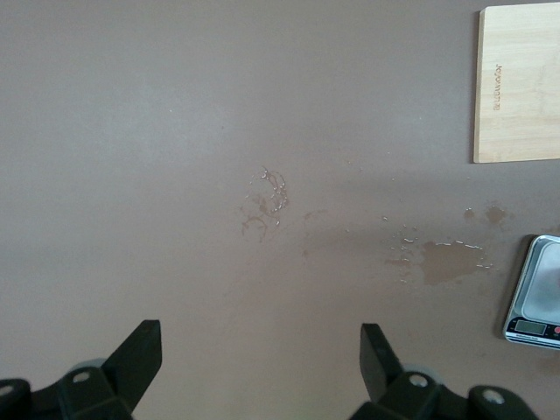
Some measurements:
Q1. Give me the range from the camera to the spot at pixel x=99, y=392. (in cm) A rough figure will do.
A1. about 10 centimetres

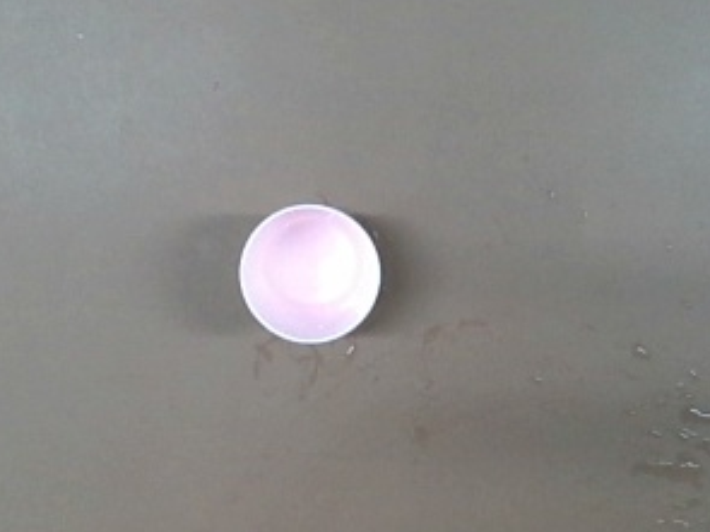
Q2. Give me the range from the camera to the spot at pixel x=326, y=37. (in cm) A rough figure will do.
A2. about 59 centimetres

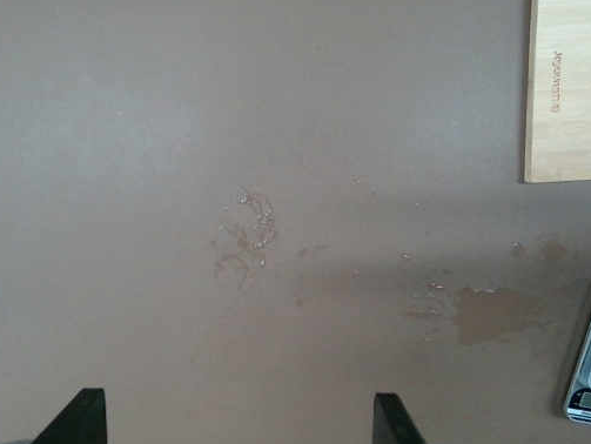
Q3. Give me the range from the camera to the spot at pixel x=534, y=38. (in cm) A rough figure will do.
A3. about 58 centimetres

